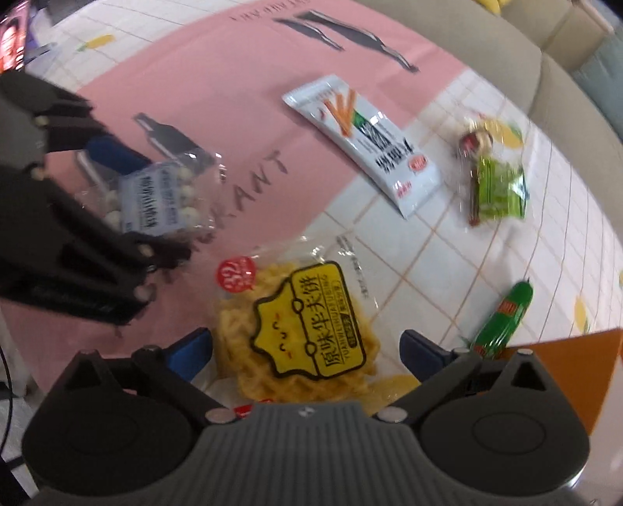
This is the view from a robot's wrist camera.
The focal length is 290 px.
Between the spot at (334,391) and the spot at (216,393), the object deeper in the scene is the spot at (216,393).
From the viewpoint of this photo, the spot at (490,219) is 200 millimetres away.
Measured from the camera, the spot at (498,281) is 200 millimetres away.
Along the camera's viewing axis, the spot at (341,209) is 197 millimetres out.
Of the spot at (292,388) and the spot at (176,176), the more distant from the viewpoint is the spot at (176,176).
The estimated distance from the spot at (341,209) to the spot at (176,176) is 112 millimetres.
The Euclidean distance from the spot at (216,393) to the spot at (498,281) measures 222 millimetres.
